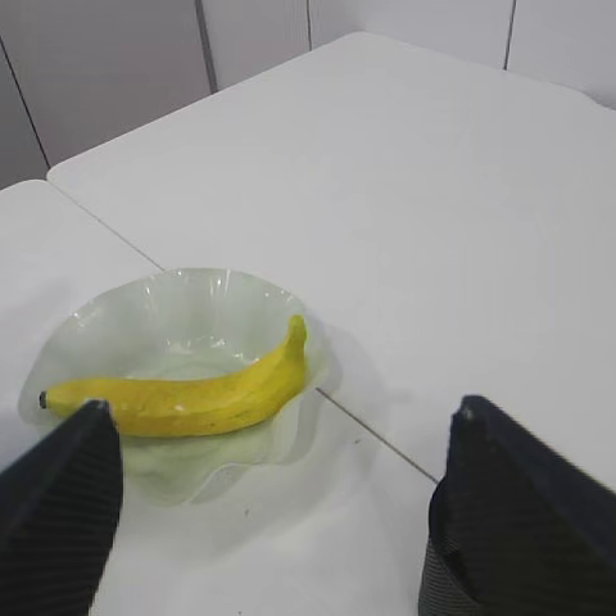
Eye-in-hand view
Input: If the photo were mistakenly rotated 180 degrees and then flipped top-to-bottom, which side of centre would the plate at [182, 324] be on, right or left?
Output: Right
Input: Hit the plate at [182, 324] sideways toward the nearest side edge of the frame. Which way is that, left or right?
Output: Left
